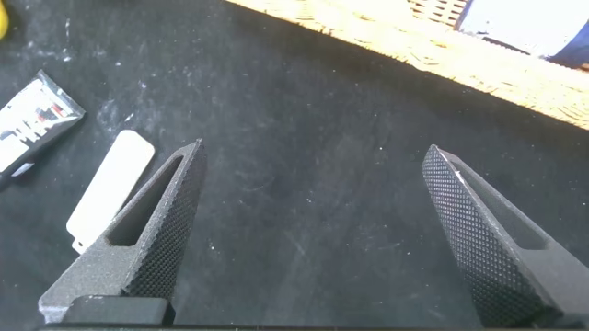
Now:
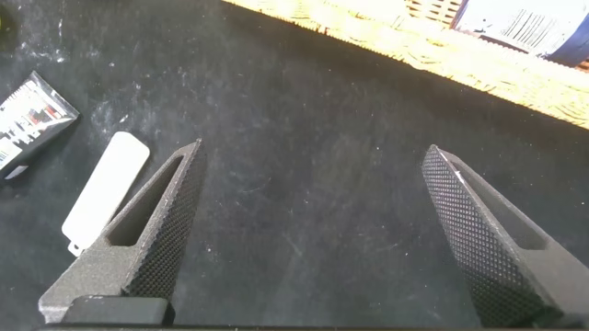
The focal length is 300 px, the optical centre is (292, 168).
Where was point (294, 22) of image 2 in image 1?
[298, 23]
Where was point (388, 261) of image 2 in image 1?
[391, 260]
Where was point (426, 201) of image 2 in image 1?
[428, 201]
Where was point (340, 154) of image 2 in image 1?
[344, 154]
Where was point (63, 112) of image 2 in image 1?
[70, 111]
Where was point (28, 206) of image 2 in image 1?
[34, 203]
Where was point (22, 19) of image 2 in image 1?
[30, 19]
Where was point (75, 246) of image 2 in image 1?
[80, 244]
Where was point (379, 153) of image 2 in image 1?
[382, 153]
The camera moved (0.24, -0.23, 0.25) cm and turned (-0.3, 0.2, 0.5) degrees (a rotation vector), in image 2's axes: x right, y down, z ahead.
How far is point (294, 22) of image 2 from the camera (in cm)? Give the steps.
Match in image 1: (298, 23)
Lens distortion: small
With the camera's turn undone = (298, 23) rotated by (0.3, -0.2, -0.5) degrees = (296, 21)
Parallax in x = 296 - 294 = 2 px, too small to triangulate
Depth ≈ 26.1 cm
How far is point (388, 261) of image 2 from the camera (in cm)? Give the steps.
Match in image 1: (391, 260)
Lens distortion: small
With the camera's turn undone = (391, 260) rotated by (0.3, -0.2, -0.5) degrees = (390, 257)
Parallax in y = 257 - 261 = -4 px, too small to triangulate
Depth ≈ 25.3 cm
